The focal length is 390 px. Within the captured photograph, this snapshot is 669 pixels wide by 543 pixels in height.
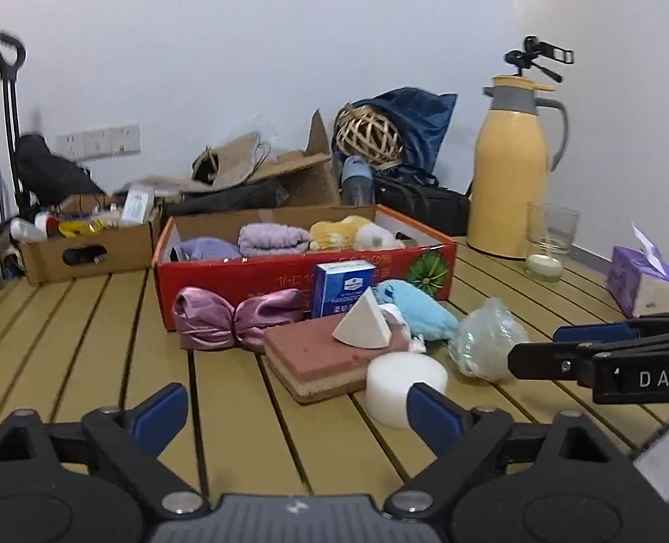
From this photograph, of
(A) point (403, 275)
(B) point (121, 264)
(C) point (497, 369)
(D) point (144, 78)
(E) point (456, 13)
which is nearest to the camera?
(C) point (497, 369)

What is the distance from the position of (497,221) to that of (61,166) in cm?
92.2

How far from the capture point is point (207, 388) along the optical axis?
0.278 metres

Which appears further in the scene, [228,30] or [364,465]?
[228,30]

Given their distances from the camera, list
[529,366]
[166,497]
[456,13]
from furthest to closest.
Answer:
[456,13], [529,366], [166,497]

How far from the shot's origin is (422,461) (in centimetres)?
22.0

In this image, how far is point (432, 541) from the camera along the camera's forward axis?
0.048 m

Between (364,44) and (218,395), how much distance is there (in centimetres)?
116.2

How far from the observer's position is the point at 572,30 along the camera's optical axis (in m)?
1.431

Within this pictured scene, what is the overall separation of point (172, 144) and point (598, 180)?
185.4 centimetres

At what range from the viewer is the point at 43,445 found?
0.205ft

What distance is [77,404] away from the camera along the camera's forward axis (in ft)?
0.798

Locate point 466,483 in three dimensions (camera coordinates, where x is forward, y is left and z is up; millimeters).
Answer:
(65, -27, -41)

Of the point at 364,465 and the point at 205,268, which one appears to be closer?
the point at 364,465

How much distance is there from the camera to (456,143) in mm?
1306

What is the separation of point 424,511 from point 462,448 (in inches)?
0.97

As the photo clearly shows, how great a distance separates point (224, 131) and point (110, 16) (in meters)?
0.509

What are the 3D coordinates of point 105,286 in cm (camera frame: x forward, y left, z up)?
(46.3, 30.6, -1.8)

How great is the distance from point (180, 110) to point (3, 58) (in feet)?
1.737

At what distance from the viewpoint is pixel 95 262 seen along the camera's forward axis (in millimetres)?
490

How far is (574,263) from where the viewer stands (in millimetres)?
608

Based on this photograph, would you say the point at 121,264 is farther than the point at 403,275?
Yes

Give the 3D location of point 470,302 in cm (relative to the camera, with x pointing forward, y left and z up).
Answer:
(44.4, -16.1, -3.5)
